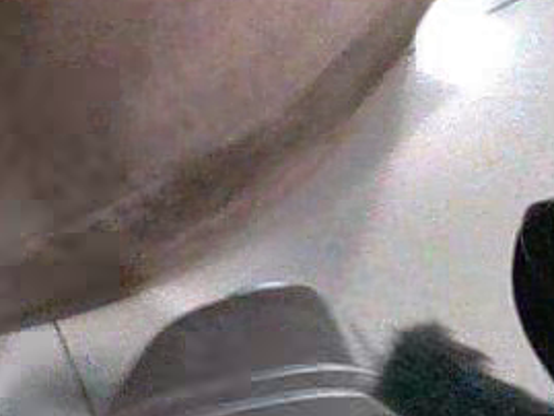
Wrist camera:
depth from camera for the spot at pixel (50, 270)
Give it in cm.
40.1
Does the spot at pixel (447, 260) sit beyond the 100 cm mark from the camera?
No
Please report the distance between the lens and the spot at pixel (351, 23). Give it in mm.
402
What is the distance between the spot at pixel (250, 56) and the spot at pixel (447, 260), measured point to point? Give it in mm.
389
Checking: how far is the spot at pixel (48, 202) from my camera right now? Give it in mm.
372
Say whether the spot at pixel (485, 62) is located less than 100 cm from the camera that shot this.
Yes
